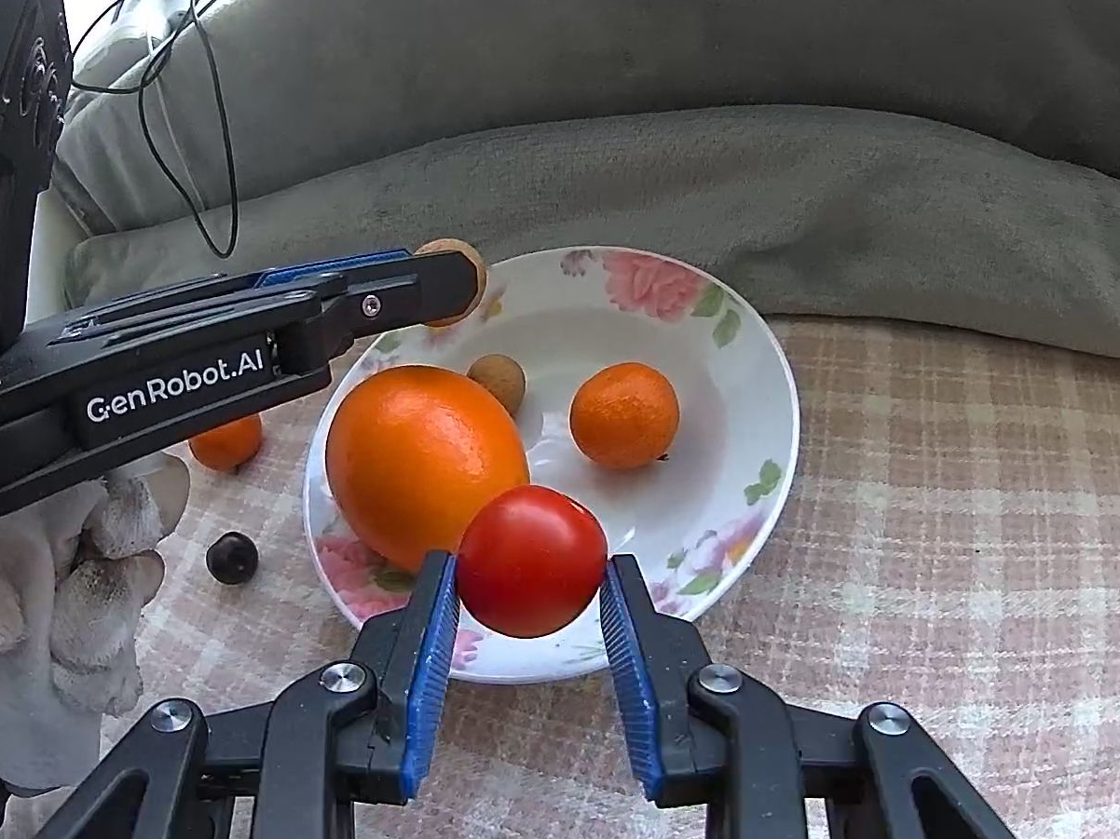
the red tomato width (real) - 1.1 in.
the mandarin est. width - 1.5 in.
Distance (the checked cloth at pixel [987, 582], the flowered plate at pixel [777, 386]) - 4.0 in.
